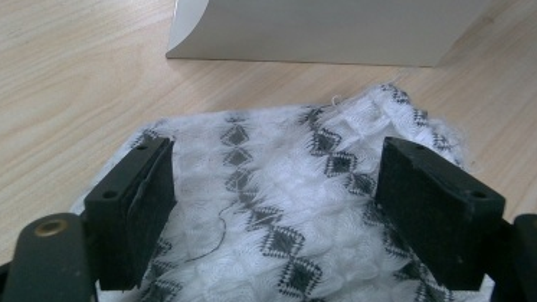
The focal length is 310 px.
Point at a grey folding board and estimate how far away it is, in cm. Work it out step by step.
Location: (385, 15)
Edge pixels: (174, 15), (478, 15)
Apparent size = 478 − 174 = 304 px
Physical size ≈ 14.7 cm
Distance = focal length × physical size ÷ apparent size = 310 × 14.7 ÷ 304 = 15.0 cm
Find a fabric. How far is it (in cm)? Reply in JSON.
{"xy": [280, 242], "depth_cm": 9.9}
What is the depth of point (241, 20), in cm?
14.5
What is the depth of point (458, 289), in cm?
6.9
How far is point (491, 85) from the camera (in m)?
0.161
